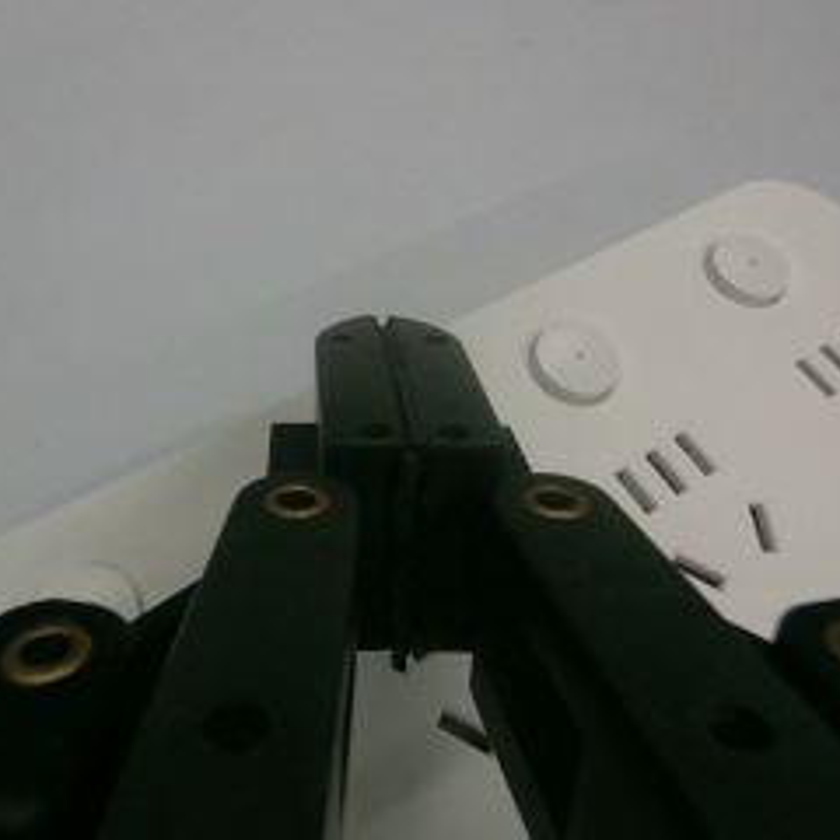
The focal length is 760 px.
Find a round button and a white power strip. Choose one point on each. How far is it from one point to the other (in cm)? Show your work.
Round button: at (743, 260), depth ≈ 13.7 cm
White power strip: at (740, 372), depth ≈ 12.7 cm
Offset across the image ≈ 2.2 cm
Depth offset = 13.7 − 12.7 = 1.0 cm
Distance = √(offset across the image² + depth offset²) = √(2.2² + 1.0²) = 2.4 cm
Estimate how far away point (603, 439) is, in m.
0.118
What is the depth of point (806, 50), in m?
0.233
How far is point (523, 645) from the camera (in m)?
0.072
